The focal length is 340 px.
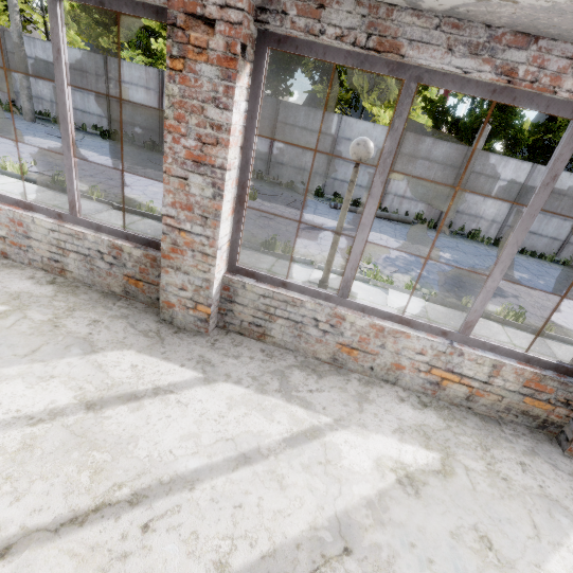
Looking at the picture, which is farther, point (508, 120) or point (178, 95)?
point (508, 120)

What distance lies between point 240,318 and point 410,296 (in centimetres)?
609

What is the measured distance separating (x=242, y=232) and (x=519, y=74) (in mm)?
2625

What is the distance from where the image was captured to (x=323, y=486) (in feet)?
8.33

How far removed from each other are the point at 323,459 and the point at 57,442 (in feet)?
6.52

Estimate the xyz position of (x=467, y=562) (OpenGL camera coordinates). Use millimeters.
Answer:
(1250, -1903, -2238)

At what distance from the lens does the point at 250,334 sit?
3.93m

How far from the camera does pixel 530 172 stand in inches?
580

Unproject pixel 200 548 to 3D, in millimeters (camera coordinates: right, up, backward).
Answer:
(-519, -1598, -2060)

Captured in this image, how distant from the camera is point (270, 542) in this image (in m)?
2.15

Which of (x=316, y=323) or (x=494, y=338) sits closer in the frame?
(x=316, y=323)

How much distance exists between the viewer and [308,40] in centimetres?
273

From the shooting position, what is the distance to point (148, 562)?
196 cm

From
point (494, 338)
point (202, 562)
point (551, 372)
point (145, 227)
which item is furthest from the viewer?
point (145, 227)

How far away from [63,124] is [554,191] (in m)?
18.4

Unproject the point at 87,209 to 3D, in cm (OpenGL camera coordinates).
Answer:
(-536, 208, -947)

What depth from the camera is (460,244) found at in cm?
1464

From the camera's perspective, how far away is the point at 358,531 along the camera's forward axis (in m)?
2.30

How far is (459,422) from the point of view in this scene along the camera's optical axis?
134 inches

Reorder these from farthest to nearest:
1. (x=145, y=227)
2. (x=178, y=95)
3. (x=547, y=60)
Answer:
(x=145, y=227)
(x=178, y=95)
(x=547, y=60)

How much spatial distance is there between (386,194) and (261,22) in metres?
15.2

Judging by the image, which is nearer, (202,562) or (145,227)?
(202,562)

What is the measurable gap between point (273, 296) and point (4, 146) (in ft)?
49.3
